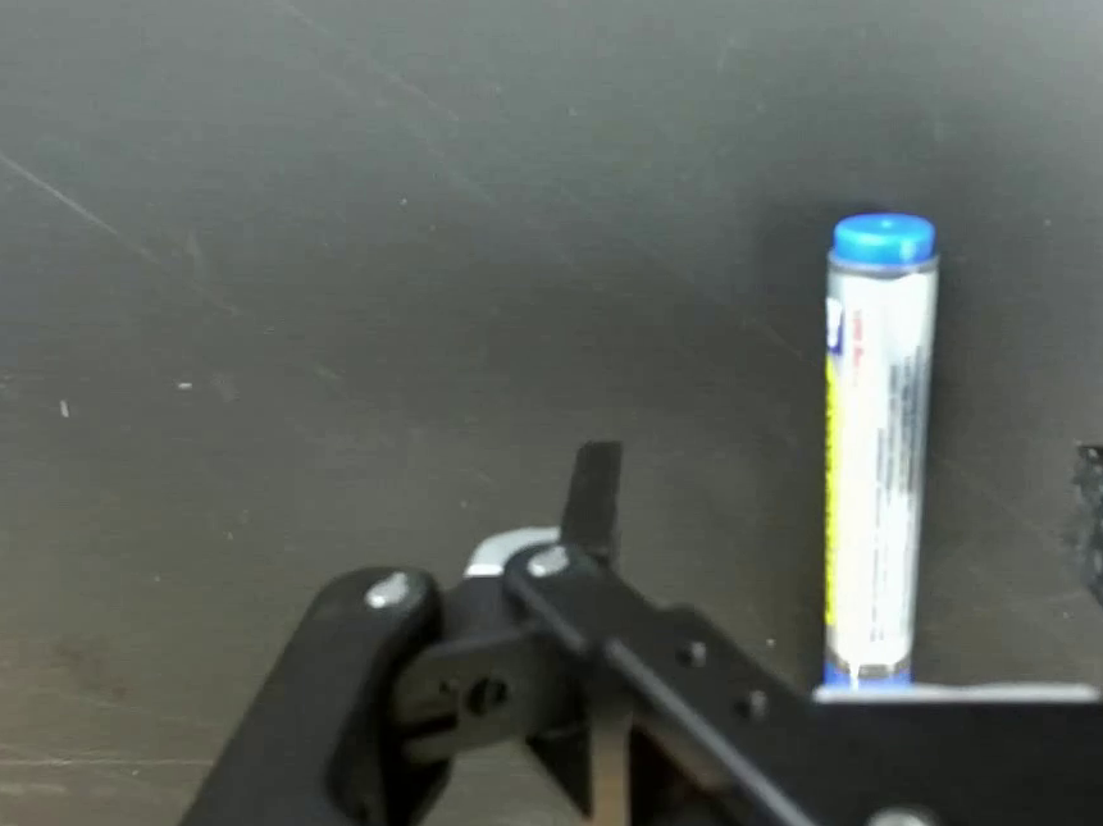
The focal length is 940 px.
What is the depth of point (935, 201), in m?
0.170
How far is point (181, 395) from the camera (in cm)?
20.4
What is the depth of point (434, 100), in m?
0.173
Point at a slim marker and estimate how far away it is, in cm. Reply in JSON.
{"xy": [879, 452], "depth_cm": 17.2}
